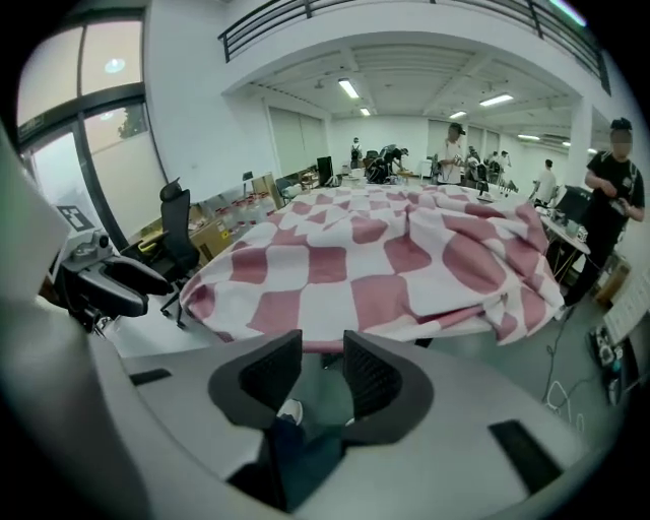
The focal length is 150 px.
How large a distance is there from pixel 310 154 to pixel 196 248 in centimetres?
504.4

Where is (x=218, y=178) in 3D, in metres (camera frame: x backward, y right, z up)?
(-2.076, -1.719, 1.273)

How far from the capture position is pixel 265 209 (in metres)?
2.15

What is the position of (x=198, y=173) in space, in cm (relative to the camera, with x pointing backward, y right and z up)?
(-175.1, -186.9, 123.6)

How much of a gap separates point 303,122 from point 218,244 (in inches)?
192.11

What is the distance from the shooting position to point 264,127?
2635 mm

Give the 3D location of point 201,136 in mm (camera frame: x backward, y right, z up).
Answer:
(-1589, -1843, 1802)

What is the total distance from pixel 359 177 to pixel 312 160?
6.440 feet

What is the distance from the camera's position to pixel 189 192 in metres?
1.04

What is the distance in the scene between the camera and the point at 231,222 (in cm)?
194.5

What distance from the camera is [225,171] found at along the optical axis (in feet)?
7.09

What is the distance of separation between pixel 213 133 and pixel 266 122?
141.6 centimetres

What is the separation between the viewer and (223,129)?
1871 mm

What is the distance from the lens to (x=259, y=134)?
2.58 meters

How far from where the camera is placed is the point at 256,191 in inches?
103.08

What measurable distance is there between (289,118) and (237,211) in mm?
3580

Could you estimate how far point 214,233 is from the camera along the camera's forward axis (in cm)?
155.7
